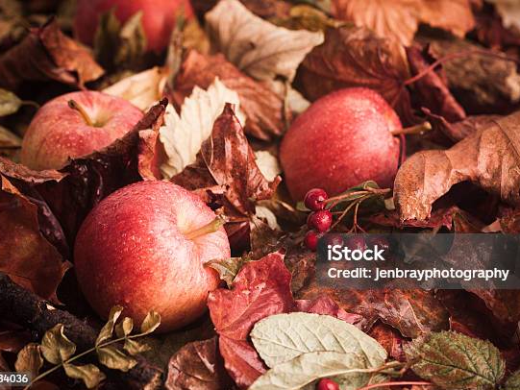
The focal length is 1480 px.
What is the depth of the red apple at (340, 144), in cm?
75.8
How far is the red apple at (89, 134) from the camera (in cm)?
73.8
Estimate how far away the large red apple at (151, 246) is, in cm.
68.0
